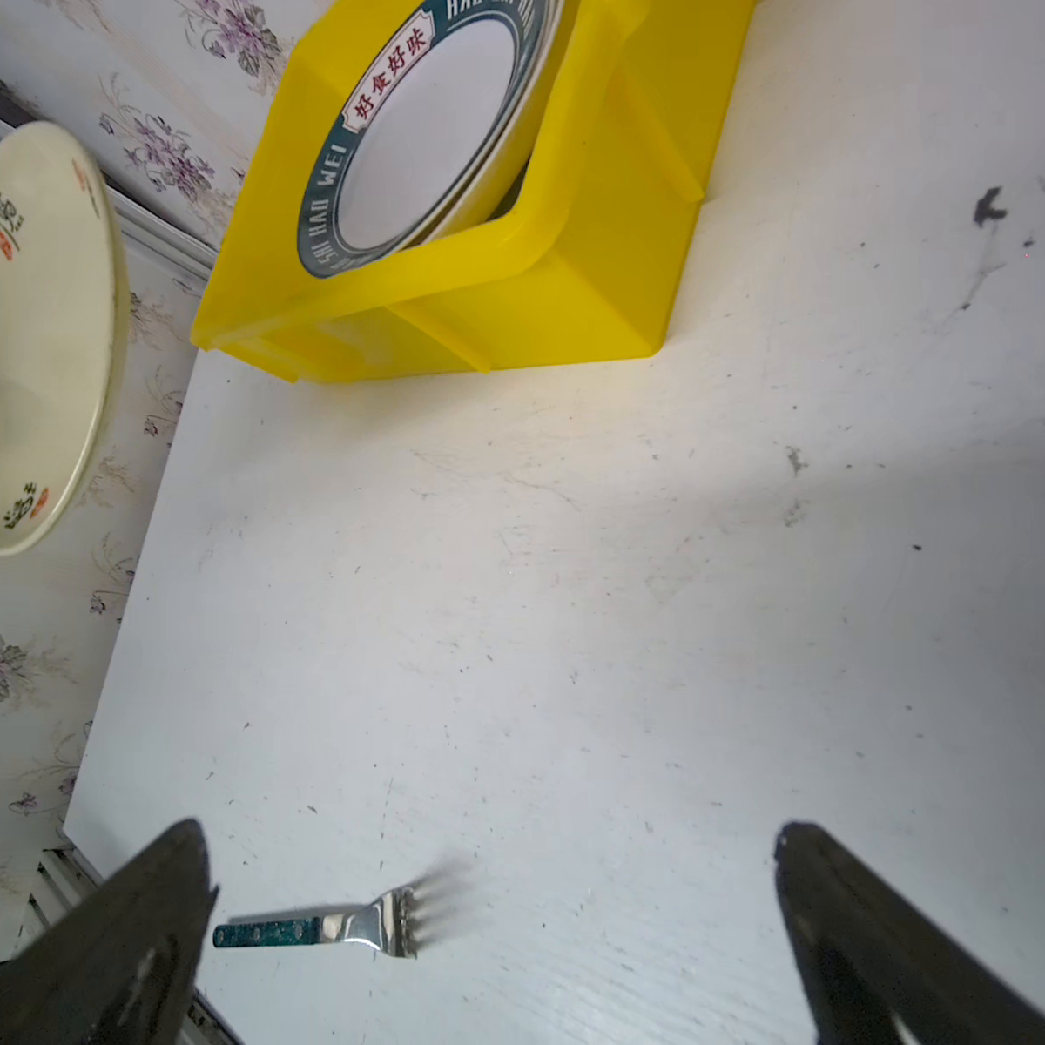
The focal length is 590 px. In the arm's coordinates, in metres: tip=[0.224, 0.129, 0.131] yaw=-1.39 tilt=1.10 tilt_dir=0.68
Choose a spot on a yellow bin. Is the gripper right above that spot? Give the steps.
Yellow bin: at (555, 285)
Spot straight below the gripper: (766, 829)
Offset right in the image: about -0.016 m
Offset up in the image: about 0.166 m
Image right, in the arm's axes = (cos(yaw), sin(yaw)) = (cos(-1.39), sin(-1.39)) = (0.180, -0.984)
Image up, in the arm's axes = (-sin(yaw), cos(yaw)) = (0.984, 0.180)
Move = offset right * image right + offset up * image up = -0.016 * (0.180, -0.984) + 0.166 * (0.984, 0.180) = (0.160, 0.046) m
New position = tip + move = (0.224, 0.129) + (0.160, 0.046) = (0.384, 0.175) m
Length of the move = sqrt(0.160^2 + 0.046^2) = 0.166 m
Lined up (within 0.02 m)? 0.166 >= 0.02, so no
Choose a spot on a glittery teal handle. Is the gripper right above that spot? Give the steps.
Glittery teal handle: at (264, 933)
Spot straight below the gripper: (766, 829)
Offset right in the image: about -0.276 m
Offset up in the image: about -0.051 m
Image right, in the arm's axes = (cos(yaw), sin(yaw)) = (cos(-1.39), sin(-1.39)) = (0.180, -0.984)
Image up, in the arm's axes = (-sin(yaw), cos(yaw)) = (0.984, 0.180)
Move = offset right * image right + offset up * image up = -0.276 * (0.180, -0.984) + (-0.051) * (0.984, 0.180) = (-0.100, 0.262) m
New position = tip + move = (0.224, 0.129) + (-0.100, 0.262) = (0.124, 0.391) m
Length of the move = sqrt((-0.100)^2 + 0.262^2) = 0.280 m
Lined up (within 0.02 m)? 0.280 >= 0.02, so no
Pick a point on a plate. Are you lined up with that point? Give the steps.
Plate: at (32, 295)
Spot straight below the gripper: (766, 829)
Offset right in the image: about -0.186 m
Offset up in the image: about 0.185 m
Image right, in the arm's axes = (cos(yaw), sin(yaw)) = (cos(-1.39), sin(-1.39)) = (0.180, -0.984)
Image up, in the arm's axes = (-sin(yaw), cos(yaw)) = (0.984, 0.180)
Move = offset right * image right + offset up * image up = -0.186 * (0.180, -0.984) + 0.185 * (0.984, 0.180) = (0.149, 0.216) m
New position = tip + move = (0.224, 0.129) + (0.149, 0.216) = (0.373, 0.345) m
Length of the move = sqrt(0.149^2 + 0.216^2) = 0.262 m
Lined up (within 0.02 m)? 0.262 >= 0.02, so no
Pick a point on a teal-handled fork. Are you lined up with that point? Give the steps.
Teal-handled fork: at (380, 923)
Spot straight below the gripper: (766, 829)
Offset right in the image: about -0.177 m
Offset up in the image: about -0.038 m
Image right, in the arm's axes = (cos(yaw), sin(yaw)) = (cos(-1.39), sin(-1.39)) = (0.180, -0.984)
Image up, in the arm's axes = (-sin(yaw), cos(yaw)) = (0.984, 0.180)
Move = offset right * image right + offset up * image up = -0.177 * (0.180, -0.984) + (-0.038) * (0.984, 0.180) = (-0.069, 0.167) m
New position = tip + move = (0.224, 0.129) + (-0.069, 0.167) = (0.155, 0.296) m
Length of the move = sqrt((-0.069)^2 + 0.167^2) = 0.181 m
Lined up (within 0.02 m)? 0.181 >= 0.02, so no
